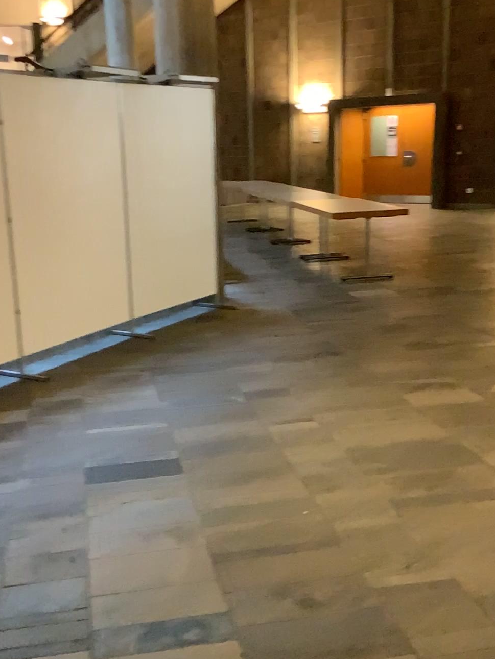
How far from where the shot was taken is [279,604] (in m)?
2.78

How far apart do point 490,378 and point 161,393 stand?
196 cm

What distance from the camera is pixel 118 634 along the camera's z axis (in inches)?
103

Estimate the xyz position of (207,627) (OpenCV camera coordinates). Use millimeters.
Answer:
(-131, 959, 2651)

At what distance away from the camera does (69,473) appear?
12.6 ft

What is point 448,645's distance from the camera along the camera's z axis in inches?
99.6

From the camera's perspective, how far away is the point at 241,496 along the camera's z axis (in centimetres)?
358

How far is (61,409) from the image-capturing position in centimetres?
471

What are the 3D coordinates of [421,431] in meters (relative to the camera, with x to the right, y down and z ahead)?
(0.90, 0.53, 4.24)

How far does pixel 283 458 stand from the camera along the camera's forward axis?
3984 mm

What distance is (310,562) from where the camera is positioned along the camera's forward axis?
3.05m

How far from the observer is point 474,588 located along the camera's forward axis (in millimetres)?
2853

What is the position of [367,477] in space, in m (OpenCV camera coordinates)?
(0.55, 0.68, 3.76)
